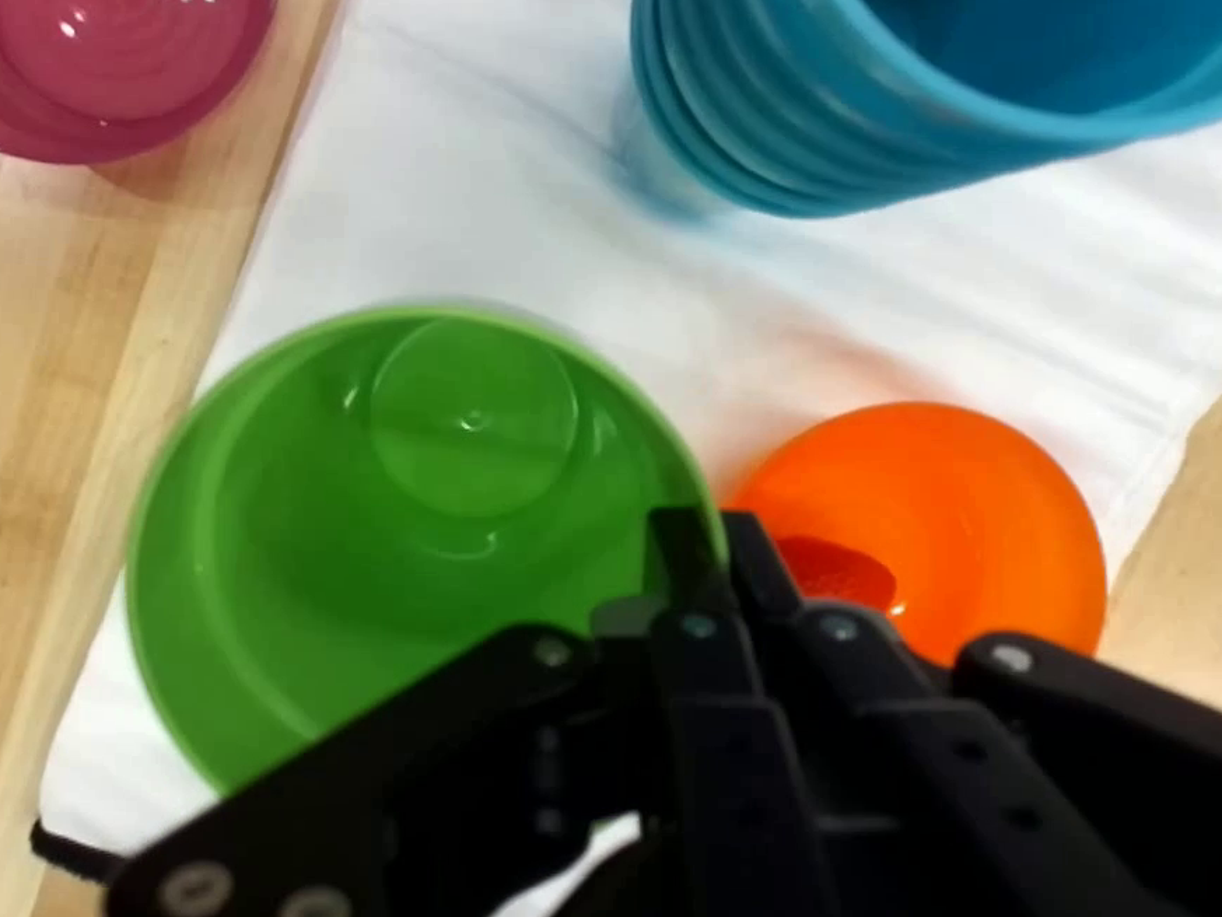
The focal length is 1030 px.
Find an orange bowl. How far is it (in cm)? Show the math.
Location: (988, 515)
Edge pixels: (784, 444), (1105, 617)
Size in pixels = sqrt((1105 - 784)^2 + (617 - 444)^2) = 365 px
Real size ≈ 11.1 cm
Depth = focal length * real size / size in pixels = 1030 * 11.1 / 365 = 31.3 cm
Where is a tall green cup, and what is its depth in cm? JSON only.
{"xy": [290, 529], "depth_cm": 21.4}
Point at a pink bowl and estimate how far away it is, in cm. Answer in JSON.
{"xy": [67, 53], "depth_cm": 32.1}
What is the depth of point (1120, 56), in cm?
14.1
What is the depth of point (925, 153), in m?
0.13
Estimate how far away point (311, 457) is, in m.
0.22
